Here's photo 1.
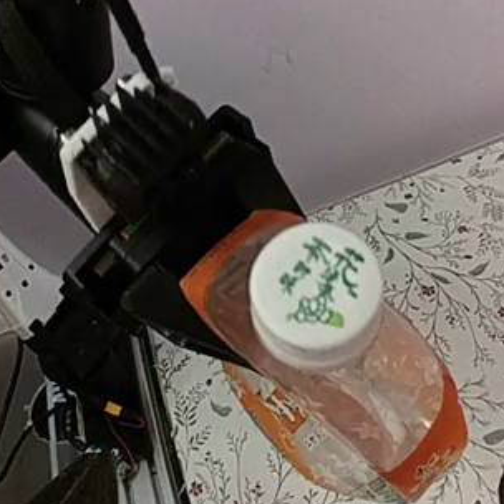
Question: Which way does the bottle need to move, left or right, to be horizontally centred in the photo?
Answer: Left.

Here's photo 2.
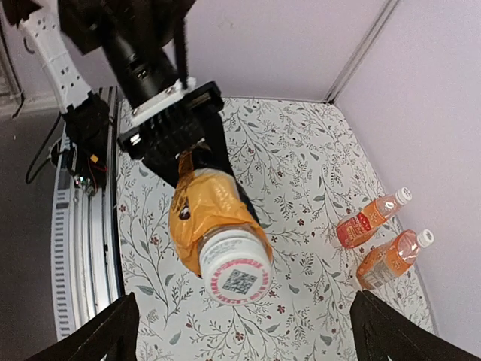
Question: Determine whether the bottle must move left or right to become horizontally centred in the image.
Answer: Left.

